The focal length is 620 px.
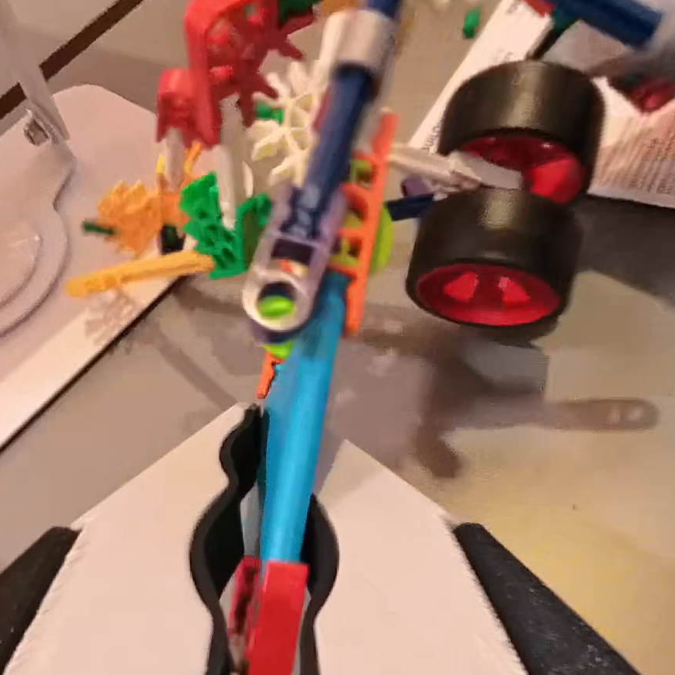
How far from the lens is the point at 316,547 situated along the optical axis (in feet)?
0.317

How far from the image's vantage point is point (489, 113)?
0.173m

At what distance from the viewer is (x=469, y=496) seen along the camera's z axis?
18.7 cm

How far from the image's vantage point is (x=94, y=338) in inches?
9.89

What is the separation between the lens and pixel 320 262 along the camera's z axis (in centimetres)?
9.6

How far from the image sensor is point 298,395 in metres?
0.101

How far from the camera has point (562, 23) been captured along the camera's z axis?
0.204 meters

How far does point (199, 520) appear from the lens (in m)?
0.090

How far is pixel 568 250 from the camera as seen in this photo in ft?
0.555
